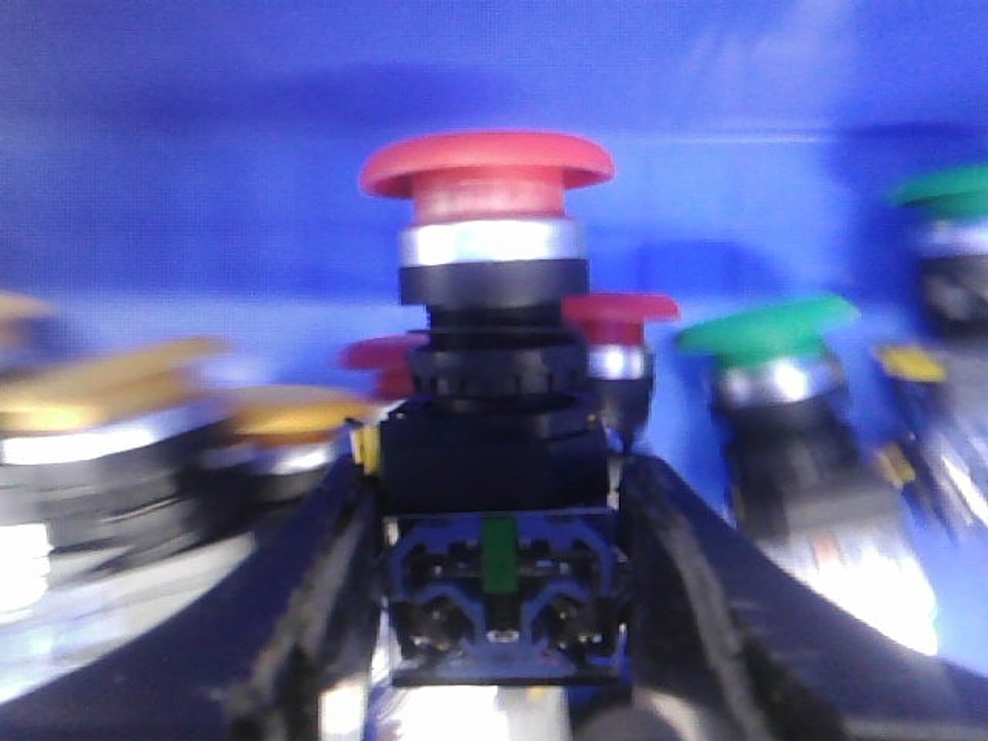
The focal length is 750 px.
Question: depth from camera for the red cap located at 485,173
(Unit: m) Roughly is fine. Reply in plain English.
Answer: The red cap located at 485,173 is at a depth of 0.11m.

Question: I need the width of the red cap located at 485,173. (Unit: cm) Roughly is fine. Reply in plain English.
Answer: The red cap located at 485,173 measures 1cm across.

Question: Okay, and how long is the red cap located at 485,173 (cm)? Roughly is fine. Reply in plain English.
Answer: At full length, the red cap located at 485,173 measures close to 4cm.

